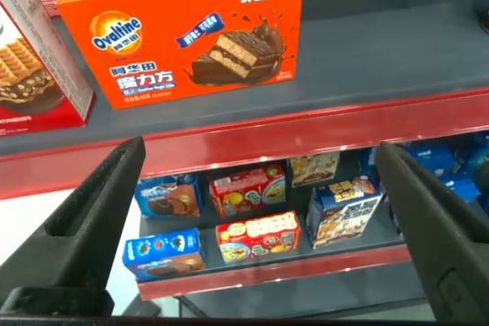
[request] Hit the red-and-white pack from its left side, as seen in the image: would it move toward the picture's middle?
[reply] Yes
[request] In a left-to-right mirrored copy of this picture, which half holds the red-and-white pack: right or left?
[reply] Right
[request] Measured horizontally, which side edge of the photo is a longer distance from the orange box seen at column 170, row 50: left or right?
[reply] Right
